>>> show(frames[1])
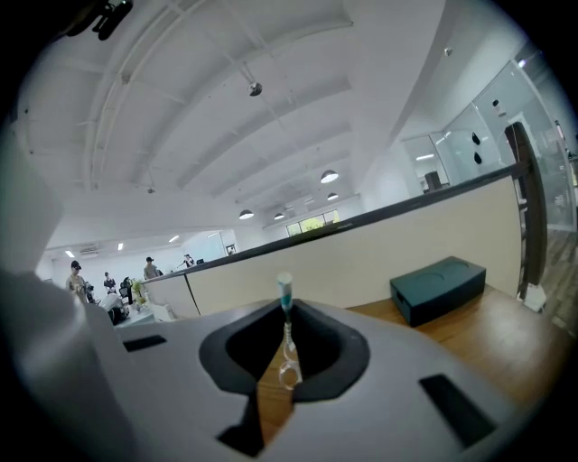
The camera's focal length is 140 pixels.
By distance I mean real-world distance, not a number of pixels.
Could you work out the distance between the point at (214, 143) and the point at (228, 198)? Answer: 10.1 ft
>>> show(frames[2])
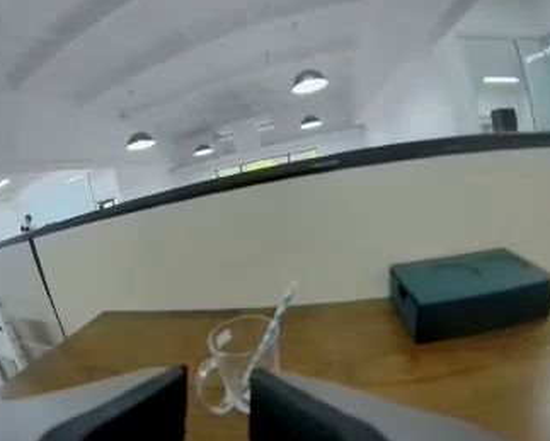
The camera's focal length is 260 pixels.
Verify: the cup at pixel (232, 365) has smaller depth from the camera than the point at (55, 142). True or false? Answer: True
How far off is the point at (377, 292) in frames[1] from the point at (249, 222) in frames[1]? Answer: 22.6 ft
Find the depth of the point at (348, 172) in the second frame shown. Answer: 1.5 ft
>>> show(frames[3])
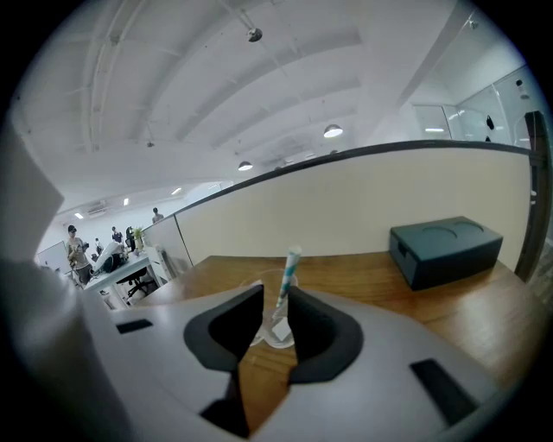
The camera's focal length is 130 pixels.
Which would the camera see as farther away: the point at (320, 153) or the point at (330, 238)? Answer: The point at (320, 153)
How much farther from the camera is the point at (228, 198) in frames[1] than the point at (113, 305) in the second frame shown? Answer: 16.6 ft
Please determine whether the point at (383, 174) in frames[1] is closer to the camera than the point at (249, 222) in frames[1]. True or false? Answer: True
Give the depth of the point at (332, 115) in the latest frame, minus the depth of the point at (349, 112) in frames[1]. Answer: 3.0 ft
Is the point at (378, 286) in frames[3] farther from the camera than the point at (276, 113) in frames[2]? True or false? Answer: False
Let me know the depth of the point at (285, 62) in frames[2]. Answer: 15.9 ft
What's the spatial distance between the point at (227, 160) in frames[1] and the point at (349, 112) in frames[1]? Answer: 11.9 ft
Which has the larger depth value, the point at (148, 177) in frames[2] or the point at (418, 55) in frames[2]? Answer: The point at (148, 177) in frames[2]
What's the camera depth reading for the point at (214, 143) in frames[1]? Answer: 9.2 ft
